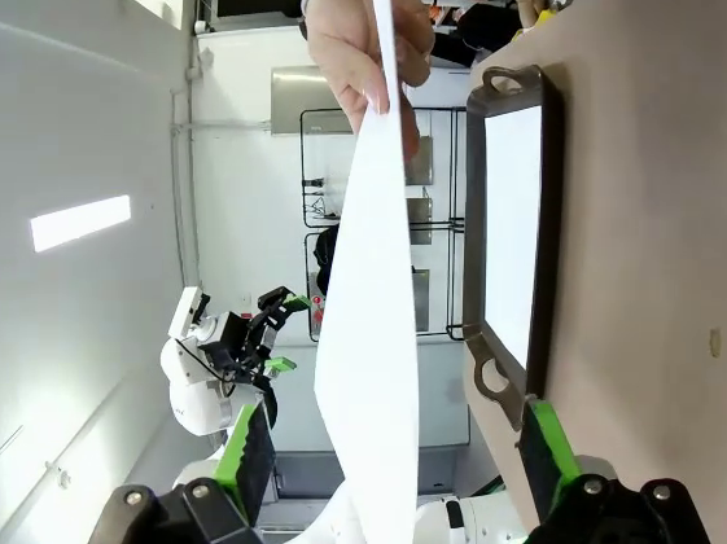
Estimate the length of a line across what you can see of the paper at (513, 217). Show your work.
Actual span: about 29.8 cm
Edge pixels: (513, 113), (513, 354)
Apparent span = 354 - 113 = 241 px
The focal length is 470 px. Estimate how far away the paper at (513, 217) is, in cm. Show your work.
Depth = focal length * actual span / apparent span = 470 * 29.8 / 241 = 58.1 cm
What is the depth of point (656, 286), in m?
0.281
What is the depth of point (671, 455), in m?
0.253
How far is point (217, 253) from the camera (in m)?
4.334
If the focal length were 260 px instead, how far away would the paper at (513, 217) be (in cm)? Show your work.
Depth = focal length * actual span / apparent span = 260 * 29.8 / 241 = 32.1 cm
